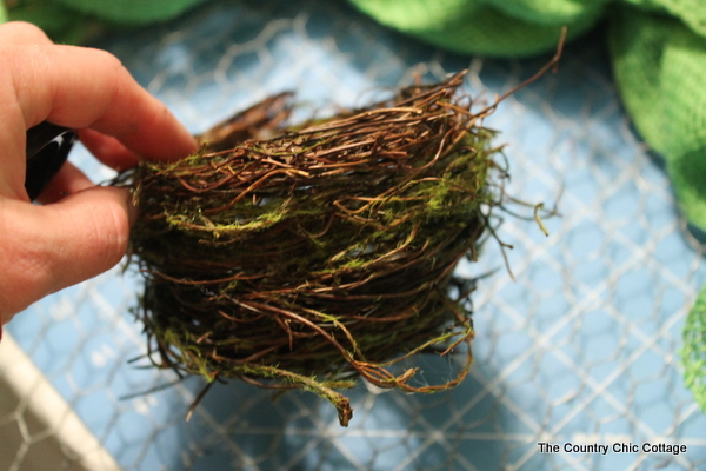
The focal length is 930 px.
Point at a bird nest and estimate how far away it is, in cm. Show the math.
Location: (318, 243)
Opposite edges: (138, 306), (501, 172)
Apparent size = √((501 - 138)² + (306 - 172)²) = 387 px
True size ≈ 10.8 cm
Distance = focal length × true size / apparent size = 930 × 10.8 / 387 = 26.0 cm
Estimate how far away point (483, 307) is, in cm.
33.5
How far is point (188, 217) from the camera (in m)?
0.26
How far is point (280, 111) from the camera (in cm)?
35.4
